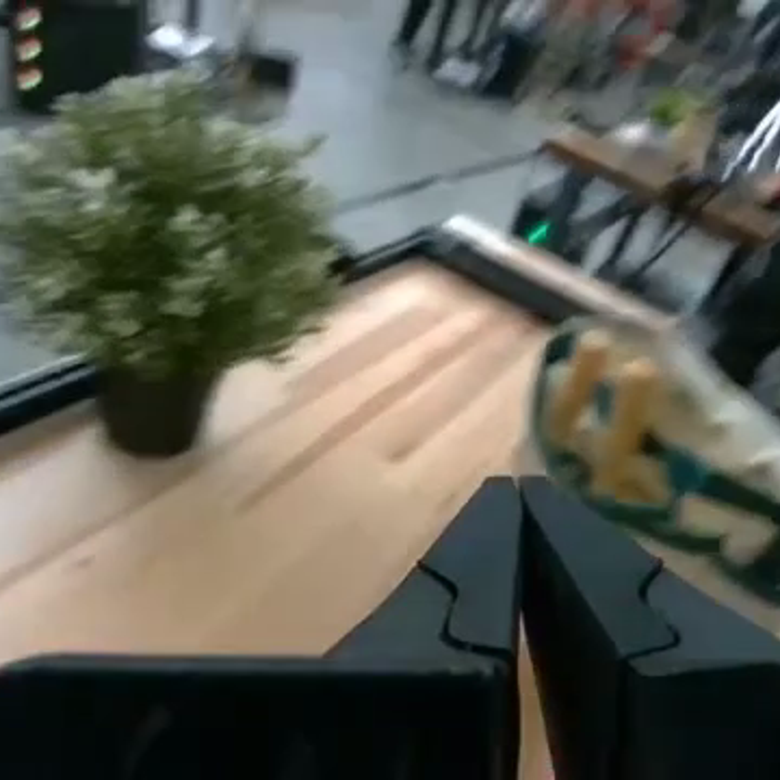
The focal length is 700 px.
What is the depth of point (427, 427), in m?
0.563
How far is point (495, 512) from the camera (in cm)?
9.0
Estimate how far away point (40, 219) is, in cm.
33.2
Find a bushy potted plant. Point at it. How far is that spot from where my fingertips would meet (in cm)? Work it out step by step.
Where the fingertips would meet: at (511, 519), depth ≈ 11.0 cm
Bushy potted plant: at (154, 228), depth ≈ 33.3 cm
Ahead = object depth - fingertip depth = 33.3 - 11.0 = 22.3 cm
Right of the fingertips ≈ -14.9 cm
Down from the fingertips ≈ -9.9 cm
Total distance = √(ahead² + right² + down²) = √(22.3² + (-14.9)² + (-9.9)²) = 28.6 cm
